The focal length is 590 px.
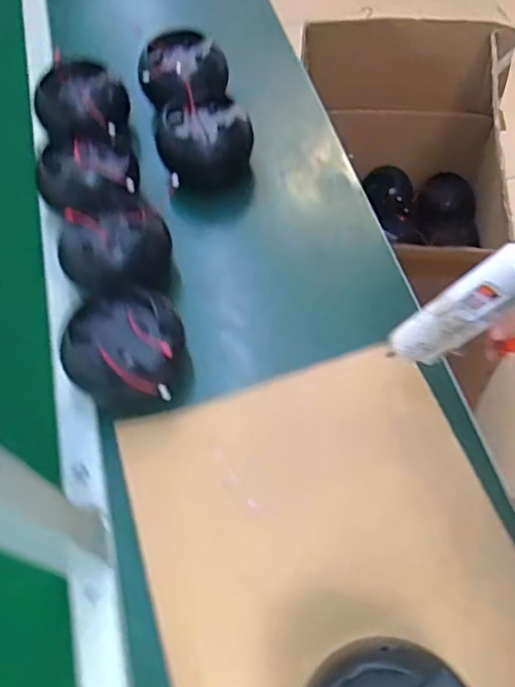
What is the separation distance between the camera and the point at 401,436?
1.997 feet

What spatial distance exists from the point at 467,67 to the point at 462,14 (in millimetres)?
1289

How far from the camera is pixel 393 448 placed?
603 millimetres

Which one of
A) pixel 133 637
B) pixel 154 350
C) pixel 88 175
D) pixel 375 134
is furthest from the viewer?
pixel 375 134

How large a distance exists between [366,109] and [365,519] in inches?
40.45

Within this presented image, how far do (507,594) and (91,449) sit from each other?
43.3cm

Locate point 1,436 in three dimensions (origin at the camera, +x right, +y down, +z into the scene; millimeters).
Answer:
(-510, 185, 1230)

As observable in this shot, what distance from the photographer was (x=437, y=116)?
131.5 centimetres

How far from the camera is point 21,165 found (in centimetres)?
121.5

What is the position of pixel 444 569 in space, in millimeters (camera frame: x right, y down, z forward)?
(177, 214, 553)

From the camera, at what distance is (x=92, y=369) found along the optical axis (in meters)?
0.632

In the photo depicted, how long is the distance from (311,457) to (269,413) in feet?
0.207

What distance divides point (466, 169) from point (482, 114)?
0.491 ft

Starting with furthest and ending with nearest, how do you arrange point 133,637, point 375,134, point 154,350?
point 375,134, point 154,350, point 133,637

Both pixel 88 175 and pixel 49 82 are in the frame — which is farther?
pixel 49 82

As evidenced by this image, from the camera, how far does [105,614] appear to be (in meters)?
0.568

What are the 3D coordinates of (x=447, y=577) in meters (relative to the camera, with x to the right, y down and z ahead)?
(0.179, 0.220, 0.549)

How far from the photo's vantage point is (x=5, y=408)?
4.084 feet

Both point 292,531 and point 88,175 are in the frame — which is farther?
point 88,175

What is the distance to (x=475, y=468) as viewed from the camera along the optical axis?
0.590 metres

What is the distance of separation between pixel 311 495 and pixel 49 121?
24.57 inches

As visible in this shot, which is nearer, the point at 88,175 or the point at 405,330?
the point at 405,330

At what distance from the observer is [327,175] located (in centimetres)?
83.9
